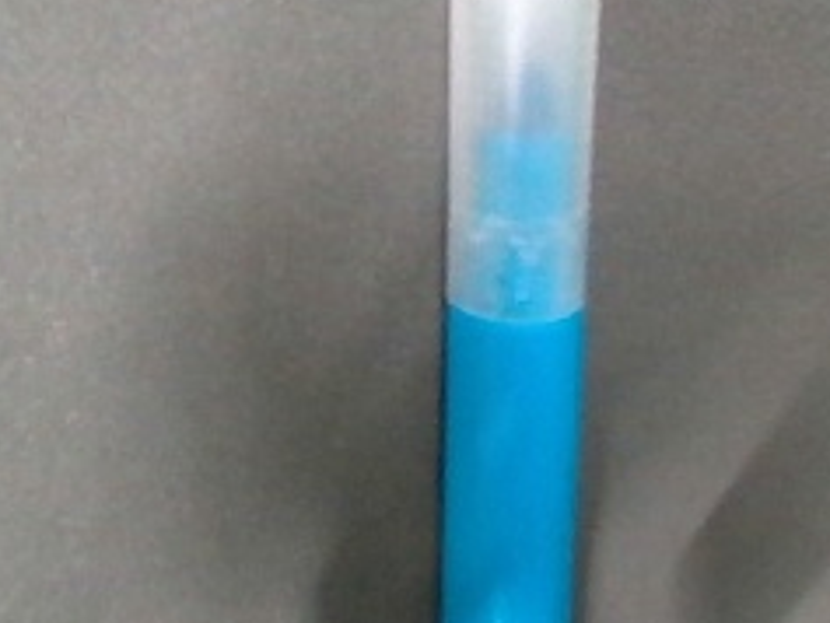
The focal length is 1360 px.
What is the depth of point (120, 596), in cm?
16.2
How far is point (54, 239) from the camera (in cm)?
14.7
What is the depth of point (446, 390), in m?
0.155
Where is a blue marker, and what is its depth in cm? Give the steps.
Location: (520, 558)
Edges: (443, 494), (580, 497)
Span in the image = √((580 - 443)² + (497 - 494)²) = 137 px
True span ≈ 1.6 cm
Depth = focal length × true span / span in the image = 1360 × 1.6 / 137 = 15.9 cm
